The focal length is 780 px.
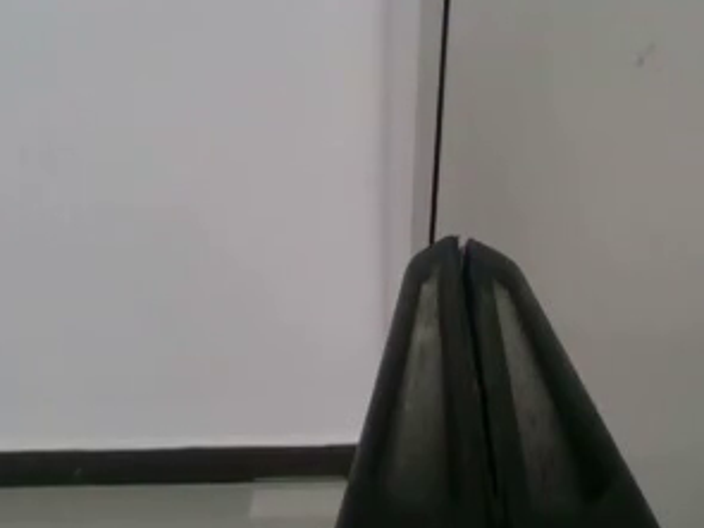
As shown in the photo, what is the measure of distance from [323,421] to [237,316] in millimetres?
169

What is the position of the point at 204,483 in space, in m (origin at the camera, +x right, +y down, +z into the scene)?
(-0.165, 0.243, 0.855)

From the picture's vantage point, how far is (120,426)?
0.804 meters

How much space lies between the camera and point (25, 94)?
1.882ft

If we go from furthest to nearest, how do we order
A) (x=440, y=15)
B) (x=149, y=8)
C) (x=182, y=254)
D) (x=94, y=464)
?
(x=94, y=464)
(x=182, y=254)
(x=149, y=8)
(x=440, y=15)

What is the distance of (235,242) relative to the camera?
0.654 meters

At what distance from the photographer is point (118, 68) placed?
0.561 m

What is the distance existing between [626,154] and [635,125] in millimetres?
13

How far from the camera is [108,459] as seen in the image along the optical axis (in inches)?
32.53

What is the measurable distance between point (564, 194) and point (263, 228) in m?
0.360

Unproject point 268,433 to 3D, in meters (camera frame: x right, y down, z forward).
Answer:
(-0.090, 0.180, 0.818)

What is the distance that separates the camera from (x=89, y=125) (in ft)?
1.931

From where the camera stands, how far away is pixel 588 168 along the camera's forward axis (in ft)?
1.037

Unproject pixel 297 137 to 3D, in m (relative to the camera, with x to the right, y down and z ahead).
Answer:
(-0.042, -0.095, 0.593)

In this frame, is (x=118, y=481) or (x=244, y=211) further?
(x=118, y=481)

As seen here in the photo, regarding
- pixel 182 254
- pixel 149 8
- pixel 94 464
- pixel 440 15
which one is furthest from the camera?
pixel 94 464

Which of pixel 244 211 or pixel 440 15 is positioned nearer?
pixel 440 15

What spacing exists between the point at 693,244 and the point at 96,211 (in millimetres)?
464

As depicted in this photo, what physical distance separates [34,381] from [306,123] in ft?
1.281

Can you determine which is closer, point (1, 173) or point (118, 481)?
point (1, 173)

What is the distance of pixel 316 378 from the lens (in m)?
0.765

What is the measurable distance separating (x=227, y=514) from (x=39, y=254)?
0.350 metres

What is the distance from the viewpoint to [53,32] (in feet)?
1.791
